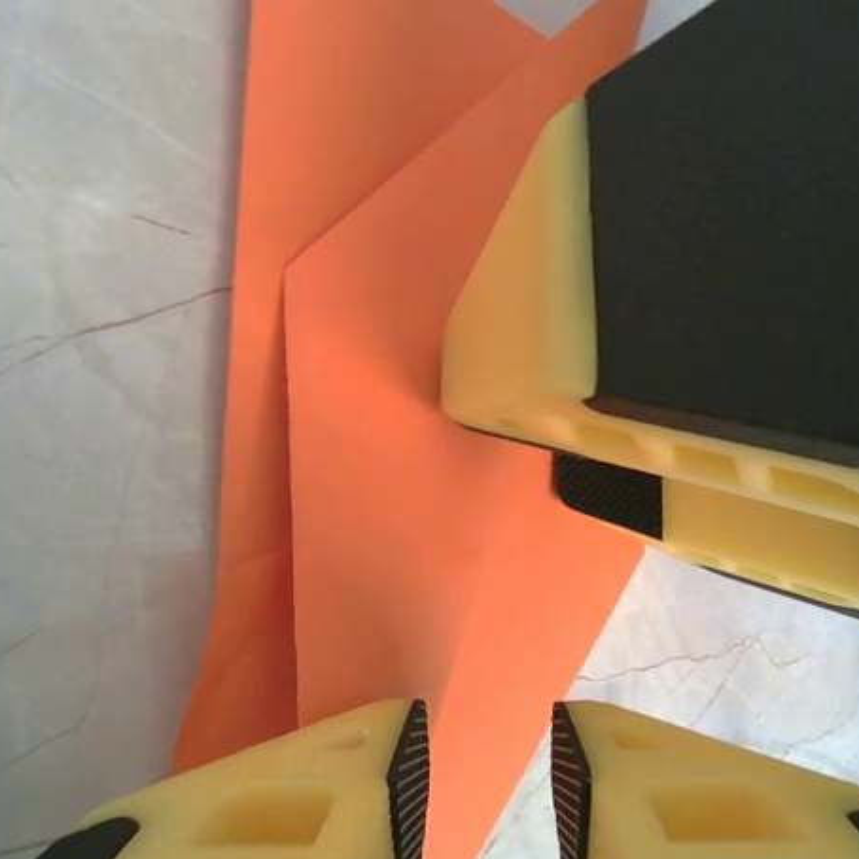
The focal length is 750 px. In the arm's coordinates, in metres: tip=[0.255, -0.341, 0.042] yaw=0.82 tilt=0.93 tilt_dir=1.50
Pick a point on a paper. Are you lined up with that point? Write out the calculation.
Paper: pixel (400, 473)
Spot straight below the gripper: (369, 704)
Offset right in the picture ≈ 0.004 m
Offset up in the picture ≈ 0.034 m
Picture right, in the arm's axes = (cos(yaw), sin(yaw)) = (cos(0.82), sin(0.82)) = (0.682, 0.731)
Picture up, in the arm's axes = (-sin(yaw), cos(yaw)) = (-0.731, 0.682)
Move = offset right * picture right + offset up * picture up = 0.004 * (0.682, 0.731) + 0.034 * (-0.731, 0.682) = (-0.022, 0.026) m
Target = tip + move = (0.255, -0.341) + (-0.022, 0.026) = (0.233, -0.315) m
Distance to move = sqrt((-0.022)^2 + 0.026^2) = 0.034 m
Lined up (within 0.02 m)? 0.034 >= 0.02, so no
